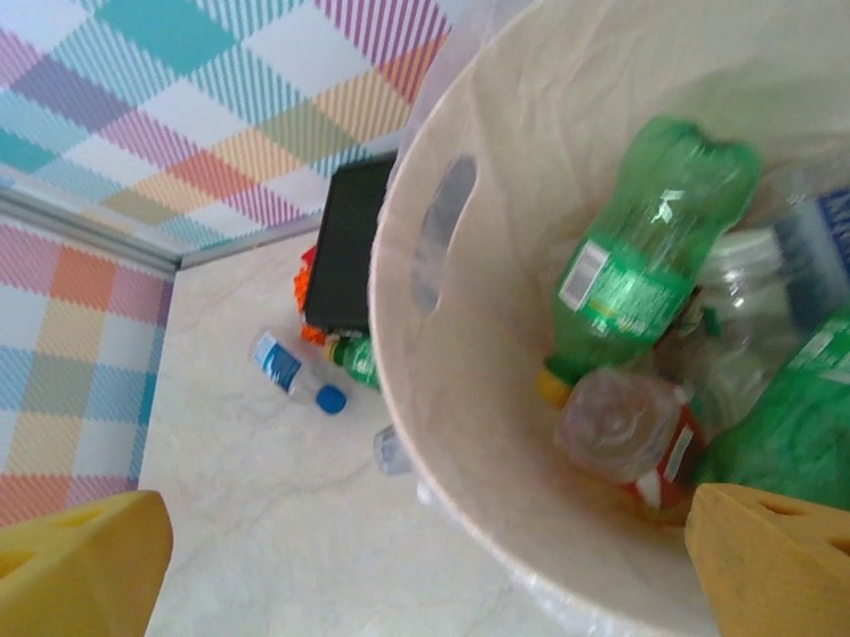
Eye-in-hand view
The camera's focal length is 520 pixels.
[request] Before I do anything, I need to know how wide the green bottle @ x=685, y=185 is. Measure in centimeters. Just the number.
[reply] 5.8
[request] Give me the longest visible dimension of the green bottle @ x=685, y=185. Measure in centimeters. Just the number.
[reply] 12.6
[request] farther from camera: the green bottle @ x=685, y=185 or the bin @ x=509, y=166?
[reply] bin
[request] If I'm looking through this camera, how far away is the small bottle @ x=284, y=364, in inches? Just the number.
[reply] 24.3
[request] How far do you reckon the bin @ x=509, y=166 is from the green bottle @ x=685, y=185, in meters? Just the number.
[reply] 0.096
